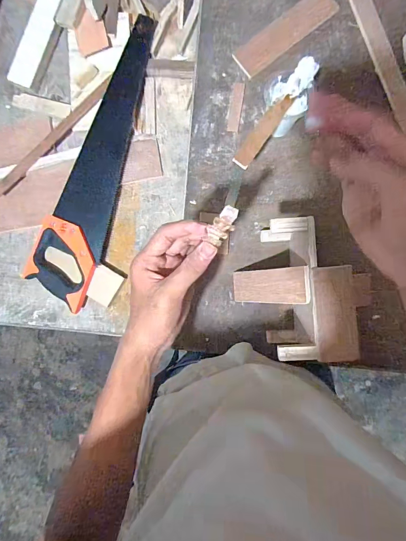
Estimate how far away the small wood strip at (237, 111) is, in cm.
53.7
